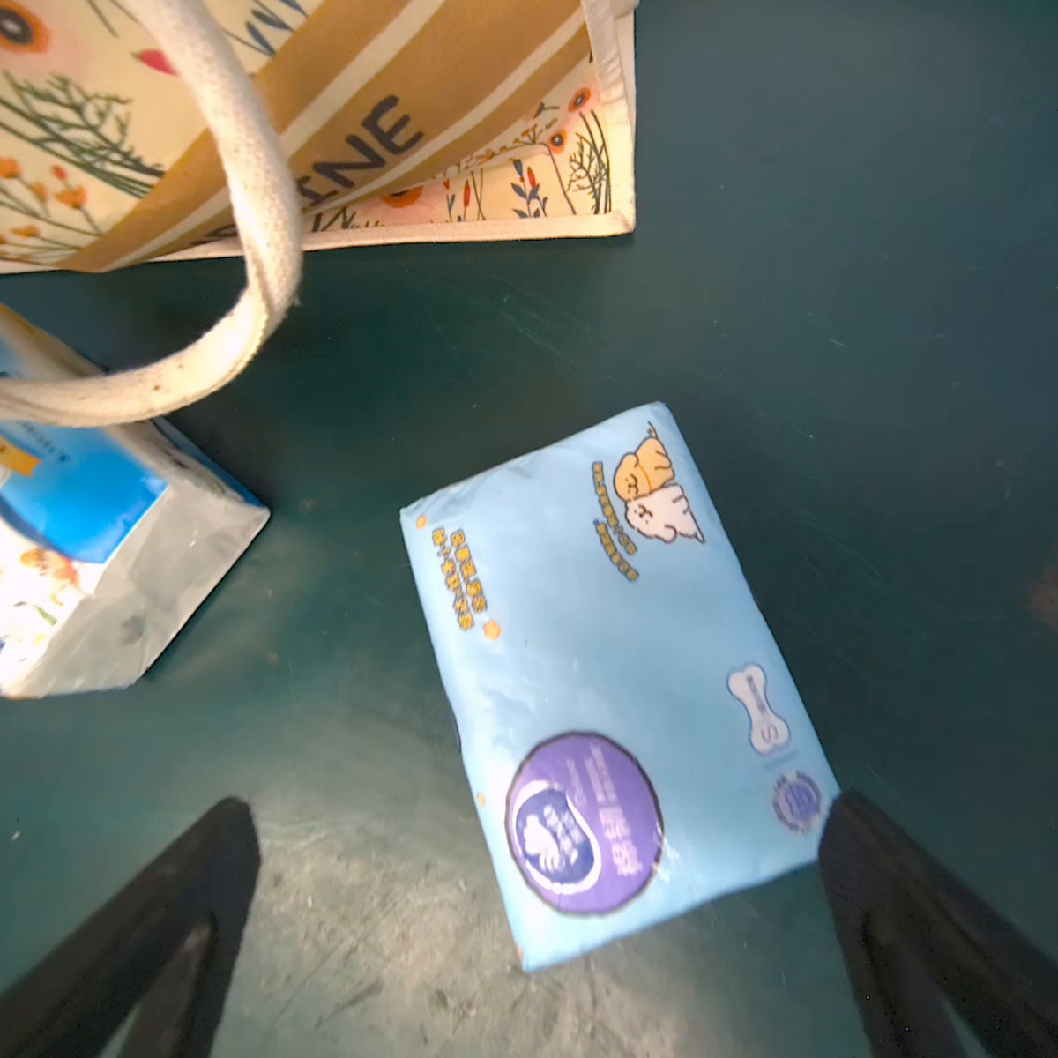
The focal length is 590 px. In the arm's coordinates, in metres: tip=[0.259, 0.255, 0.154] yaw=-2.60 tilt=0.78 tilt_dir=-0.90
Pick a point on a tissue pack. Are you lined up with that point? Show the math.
Tissue pack: at (57, 541)
Spot straight below the gripper: (559, 783)
Offset right in the image ≈ -0.170 m
Offset up in the image ≈ 0.068 m
Image right, in the arm's axes = (cos(yaw), sin(yaw)) = (cos(-2.60), sin(-2.60)) = (-0.857, -0.516)
Image up, in the arm's axes = (-sin(yaw), cos(yaw)) = (0.516, -0.857)
Move = offset right * image right + offset up * image up = -0.170 * (-0.857, -0.516) + 0.068 * (0.516, -0.857) = (0.181, 0.029) m
Target = tip + move = (0.259, 0.255) + (0.181, 0.029) = (0.440, 0.284) m
Length of the move = sqrt(0.181^2 + 0.029^2) = 0.183 m
Lined up (within 0.02 m)? 0.183 >= 0.02, so no
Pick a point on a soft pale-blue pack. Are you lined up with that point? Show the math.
Soft pale-blue pack: at (651, 777)
Spot straight below the gripper: (559, 783)
Offset right in the image ≈ 0.027 m
Offset up in the image ≈ 0.002 m
Image right, in the arm's axes = (cos(yaw), sin(yaw)) = (cos(-2.60), sin(-2.60)) = (-0.857, -0.516)
Image up, in the arm's axes = (-sin(yaw), cos(yaw)) = (0.516, -0.857)
Move = offset right * image right + offset up * image up = 0.027 * (-0.857, -0.516) + 0.002 * (0.516, -0.857) = (-0.022, -0.016) m
Target = tip + move = (0.259, 0.255) + (-0.022, -0.016) = (0.237, 0.239) m
Length of the move = sqrt((-0.022)^2 + (-0.016)^2) = 0.027 m
Lined up (within 0.02 m)? 0.027 >= 0.02, so no
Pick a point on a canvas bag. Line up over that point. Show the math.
Canvas bag: at (10, 134)
Spot straight below the gripper: (559, 783)
Offset right in the image ≈ -0.135 m
Offset up in the image ≈ 0.149 m
Image right, in the arm's axes = (cos(yaw), sin(yaw)) = (cos(-2.60), sin(-2.60)) = (-0.857, -0.516)
Image up, in the arm's axes = (-sin(yaw), cos(yaw)) = (0.516, -0.857)
Move = offset right * image right + offset up * image up = -0.135 * (-0.857, -0.516) + 0.149 * (0.516, -0.857) = (0.193, -0.058) m
Target = tip + move = (0.259, 0.255) + (0.193, -0.058) = (0.452, 0.197) m
Length of the move = sqrt(0.193^2 + (-0.058)^2) = 0.202 m
Lined up before moving (within 0.02 m)? 0.202 >= 0.02, so no
